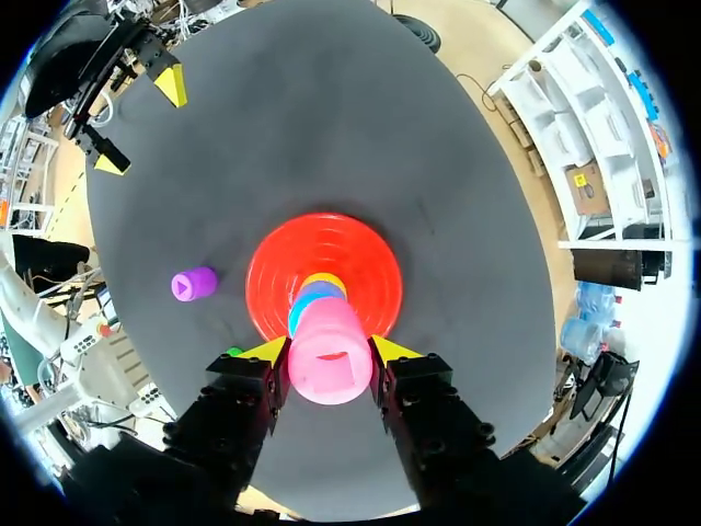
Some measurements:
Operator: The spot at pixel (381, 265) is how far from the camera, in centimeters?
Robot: 23.2
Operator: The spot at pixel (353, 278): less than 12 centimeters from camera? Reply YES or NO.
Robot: NO
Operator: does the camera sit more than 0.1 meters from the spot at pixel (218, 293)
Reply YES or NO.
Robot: YES
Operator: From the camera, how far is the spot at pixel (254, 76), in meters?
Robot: 0.239
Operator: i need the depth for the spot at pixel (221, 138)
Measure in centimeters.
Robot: 24.4
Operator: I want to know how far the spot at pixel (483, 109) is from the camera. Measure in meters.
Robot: 0.942
